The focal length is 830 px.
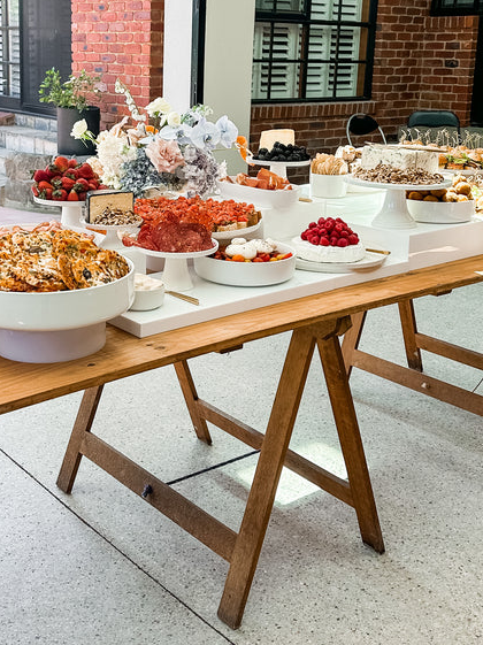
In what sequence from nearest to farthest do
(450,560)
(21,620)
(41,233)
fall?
(41,233)
(21,620)
(450,560)

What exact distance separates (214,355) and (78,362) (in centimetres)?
204

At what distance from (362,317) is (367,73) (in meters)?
5.16

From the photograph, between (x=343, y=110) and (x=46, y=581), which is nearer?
(x=46, y=581)

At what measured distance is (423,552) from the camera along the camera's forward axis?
2.32 m

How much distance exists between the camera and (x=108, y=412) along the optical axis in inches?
117

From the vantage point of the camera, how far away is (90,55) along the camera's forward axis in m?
6.36

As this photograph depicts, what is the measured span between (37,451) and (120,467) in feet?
1.77

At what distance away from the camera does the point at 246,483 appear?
2.58m

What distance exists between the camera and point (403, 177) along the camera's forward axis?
7.89ft

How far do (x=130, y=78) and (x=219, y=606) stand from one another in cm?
464

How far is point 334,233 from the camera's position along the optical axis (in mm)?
2117

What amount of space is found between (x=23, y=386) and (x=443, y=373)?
8.02 ft

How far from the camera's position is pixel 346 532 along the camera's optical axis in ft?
7.79

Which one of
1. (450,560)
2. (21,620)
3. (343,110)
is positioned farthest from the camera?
(343,110)

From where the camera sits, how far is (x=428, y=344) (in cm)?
328

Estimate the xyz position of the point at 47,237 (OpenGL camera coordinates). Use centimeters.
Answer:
(-36, 16, -151)

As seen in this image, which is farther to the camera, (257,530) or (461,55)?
(461,55)

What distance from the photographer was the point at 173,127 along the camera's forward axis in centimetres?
231

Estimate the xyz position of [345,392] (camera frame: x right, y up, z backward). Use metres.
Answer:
(0.26, -0.17, -2.15)

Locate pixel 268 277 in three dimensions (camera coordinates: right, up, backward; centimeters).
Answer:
(6, 10, -190)

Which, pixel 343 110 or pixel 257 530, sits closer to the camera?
pixel 257 530

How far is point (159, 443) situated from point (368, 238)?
98 centimetres
